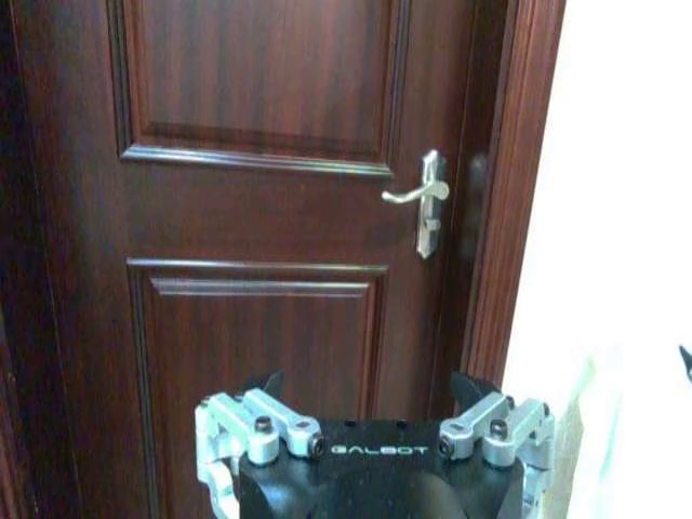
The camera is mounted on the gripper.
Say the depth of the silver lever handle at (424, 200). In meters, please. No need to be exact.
0.66 meters
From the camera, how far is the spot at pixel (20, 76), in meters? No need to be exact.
0.53 meters
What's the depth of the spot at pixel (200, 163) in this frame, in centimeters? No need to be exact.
60 centimeters
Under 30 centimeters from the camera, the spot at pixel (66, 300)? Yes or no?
no
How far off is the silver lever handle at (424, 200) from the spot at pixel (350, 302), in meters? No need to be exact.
0.20 meters
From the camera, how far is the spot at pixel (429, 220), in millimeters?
667 millimeters
